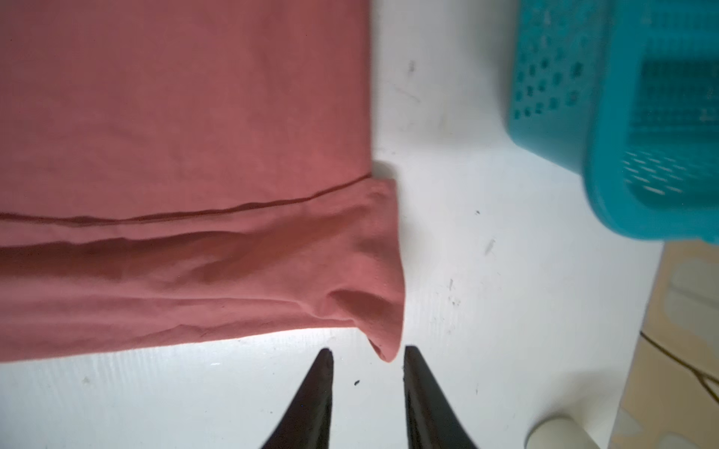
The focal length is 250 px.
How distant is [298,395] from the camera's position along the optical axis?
0.069 meters

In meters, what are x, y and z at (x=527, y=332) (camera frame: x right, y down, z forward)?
(0.147, 0.097, 0.230)

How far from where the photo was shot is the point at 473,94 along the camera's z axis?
17.5 centimetres

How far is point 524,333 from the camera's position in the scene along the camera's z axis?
23.0 cm

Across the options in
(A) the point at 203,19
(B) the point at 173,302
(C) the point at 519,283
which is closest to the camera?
(A) the point at 203,19

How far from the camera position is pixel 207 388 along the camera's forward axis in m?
0.205

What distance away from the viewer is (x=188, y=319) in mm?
188

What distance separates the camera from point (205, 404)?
0.209 metres

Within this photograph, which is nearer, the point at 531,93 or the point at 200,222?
the point at 531,93

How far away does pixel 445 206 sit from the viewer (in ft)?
0.629

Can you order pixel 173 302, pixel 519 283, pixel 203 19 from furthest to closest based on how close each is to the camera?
pixel 519 283
pixel 173 302
pixel 203 19

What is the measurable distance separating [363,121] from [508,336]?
0.217 m

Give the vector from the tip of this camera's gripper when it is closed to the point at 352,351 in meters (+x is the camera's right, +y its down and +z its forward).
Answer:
(-0.012, 0.055, 0.119)

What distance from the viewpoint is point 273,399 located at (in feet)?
0.706

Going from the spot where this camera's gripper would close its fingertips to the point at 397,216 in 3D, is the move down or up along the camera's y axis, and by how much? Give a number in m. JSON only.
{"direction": "up", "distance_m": 0.052}

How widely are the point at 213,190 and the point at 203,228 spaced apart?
0.086 feet

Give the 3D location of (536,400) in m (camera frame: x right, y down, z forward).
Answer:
(0.169, 0.171, 0.251)

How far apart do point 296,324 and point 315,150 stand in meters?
0.127

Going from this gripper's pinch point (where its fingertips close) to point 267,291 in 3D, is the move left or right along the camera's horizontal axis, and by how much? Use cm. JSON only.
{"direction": "left", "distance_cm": 6.8}

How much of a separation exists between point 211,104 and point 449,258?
7.71 inches

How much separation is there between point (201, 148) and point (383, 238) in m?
0.133

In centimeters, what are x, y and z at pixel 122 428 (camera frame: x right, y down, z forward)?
(-20.0, 16.0, 20.5)

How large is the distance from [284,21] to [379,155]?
9.5cm

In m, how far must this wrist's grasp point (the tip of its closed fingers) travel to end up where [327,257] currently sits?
0.092

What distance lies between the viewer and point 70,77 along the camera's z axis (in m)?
0.145

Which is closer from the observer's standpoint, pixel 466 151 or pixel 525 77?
pixel 525 77
